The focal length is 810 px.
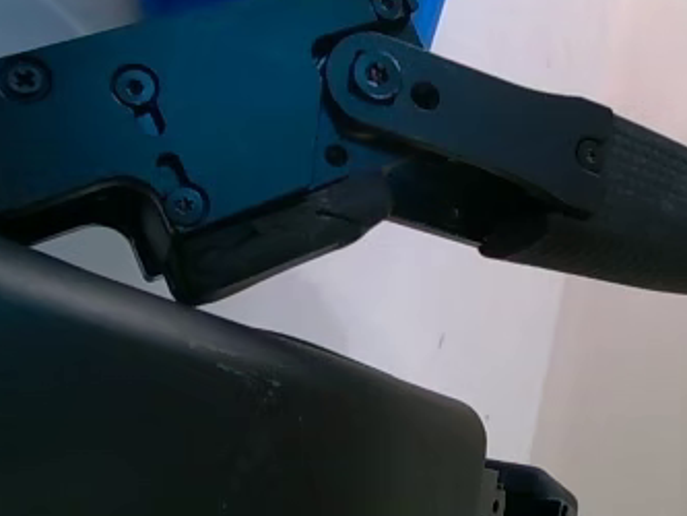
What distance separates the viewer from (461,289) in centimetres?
41.0

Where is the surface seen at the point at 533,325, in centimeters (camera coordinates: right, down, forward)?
(11.8, 4.1, 49.6)

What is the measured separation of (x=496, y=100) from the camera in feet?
0.28

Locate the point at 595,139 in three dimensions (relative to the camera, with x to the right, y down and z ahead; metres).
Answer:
(0.028, -0.013, 0.087)

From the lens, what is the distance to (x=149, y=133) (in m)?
0.08

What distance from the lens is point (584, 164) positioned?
0.09 m

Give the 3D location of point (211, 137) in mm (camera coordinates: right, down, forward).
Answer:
(-12, -11, 78)

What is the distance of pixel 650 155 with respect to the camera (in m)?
0.09

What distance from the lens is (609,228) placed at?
8.7 cm

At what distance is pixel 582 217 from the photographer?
8.7 centimetres

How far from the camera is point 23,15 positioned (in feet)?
0.64

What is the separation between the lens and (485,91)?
85mm
